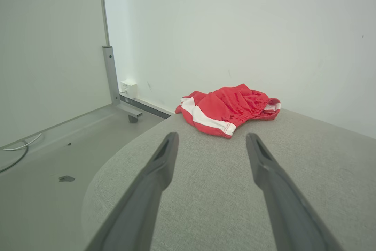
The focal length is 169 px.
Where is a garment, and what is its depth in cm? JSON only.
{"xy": [228, 107], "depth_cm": 38.8}
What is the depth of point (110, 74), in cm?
85.5
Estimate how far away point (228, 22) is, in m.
0.65
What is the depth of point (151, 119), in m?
1.01
